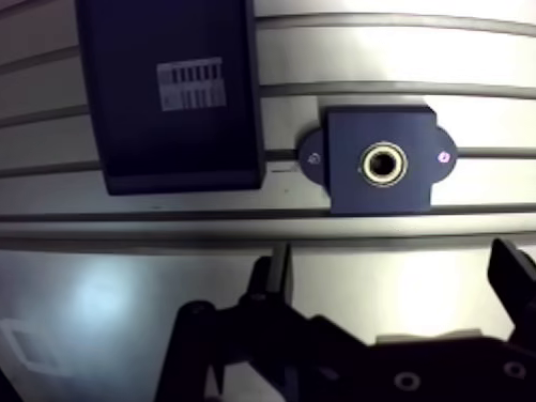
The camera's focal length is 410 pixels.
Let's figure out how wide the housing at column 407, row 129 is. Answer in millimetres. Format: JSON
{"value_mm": 79}

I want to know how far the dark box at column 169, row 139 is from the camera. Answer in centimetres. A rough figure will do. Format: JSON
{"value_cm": 30}

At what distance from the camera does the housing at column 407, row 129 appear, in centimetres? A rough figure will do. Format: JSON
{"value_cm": 27}

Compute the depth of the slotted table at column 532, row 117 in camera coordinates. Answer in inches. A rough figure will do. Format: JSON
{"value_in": 11}

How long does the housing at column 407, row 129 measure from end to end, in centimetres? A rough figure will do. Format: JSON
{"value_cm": 12}

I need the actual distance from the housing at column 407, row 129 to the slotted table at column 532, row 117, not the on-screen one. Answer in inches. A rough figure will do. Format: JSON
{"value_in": 4}

